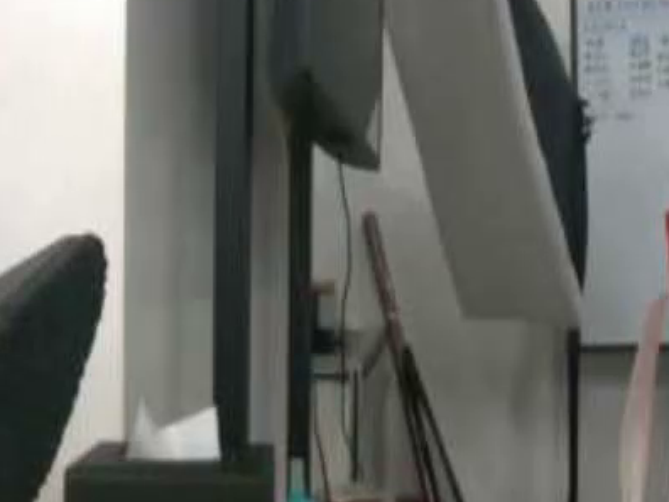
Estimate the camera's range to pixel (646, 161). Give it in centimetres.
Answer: The depth is 266.0 centimetres.
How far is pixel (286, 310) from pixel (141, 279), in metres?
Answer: That's roughly 0.630 metres.
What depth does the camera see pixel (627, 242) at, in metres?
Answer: 2.679 metres from the camera.
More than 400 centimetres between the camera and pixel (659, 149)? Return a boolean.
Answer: false
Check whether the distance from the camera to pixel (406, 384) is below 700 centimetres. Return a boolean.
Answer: true
